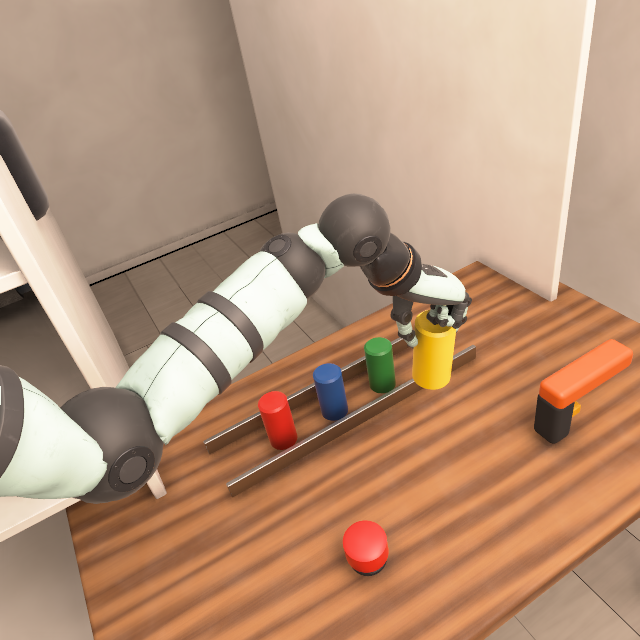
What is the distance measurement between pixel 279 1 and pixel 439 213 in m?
0.92

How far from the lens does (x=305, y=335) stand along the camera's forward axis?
2.57 m

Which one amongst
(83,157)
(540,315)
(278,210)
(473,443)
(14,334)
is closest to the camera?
(473,443)

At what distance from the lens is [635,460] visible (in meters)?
0.93

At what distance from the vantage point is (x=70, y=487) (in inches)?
16.67

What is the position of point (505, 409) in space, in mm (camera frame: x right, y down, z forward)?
(358, 173, 1060)

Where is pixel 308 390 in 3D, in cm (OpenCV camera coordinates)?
(-2.4, 14.7, 114.2)

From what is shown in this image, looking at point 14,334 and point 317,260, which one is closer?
point 317,260

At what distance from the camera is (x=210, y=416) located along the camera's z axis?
3.842 ft

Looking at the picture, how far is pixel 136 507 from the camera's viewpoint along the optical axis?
1018 millimetres

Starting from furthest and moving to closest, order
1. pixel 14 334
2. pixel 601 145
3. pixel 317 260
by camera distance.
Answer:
pixel 601 145, pixel 14 334, pixel 317 260

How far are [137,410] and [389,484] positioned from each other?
24.23 inches

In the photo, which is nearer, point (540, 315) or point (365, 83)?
point (540, 315)

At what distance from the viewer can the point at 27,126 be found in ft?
9.03

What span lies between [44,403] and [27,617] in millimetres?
1100

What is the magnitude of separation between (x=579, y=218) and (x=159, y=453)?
2.12 meters

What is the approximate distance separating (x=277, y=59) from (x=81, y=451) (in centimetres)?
188.8

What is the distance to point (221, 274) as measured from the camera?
3.12m

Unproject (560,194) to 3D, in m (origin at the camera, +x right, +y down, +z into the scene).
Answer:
(0.493, -0.257, 1.126)

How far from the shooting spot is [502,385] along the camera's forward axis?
1.11 metres

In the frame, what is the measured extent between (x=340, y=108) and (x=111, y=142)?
174.4cm

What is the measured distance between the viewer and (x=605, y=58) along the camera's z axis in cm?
180.1

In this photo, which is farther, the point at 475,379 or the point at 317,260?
the point at 475,379
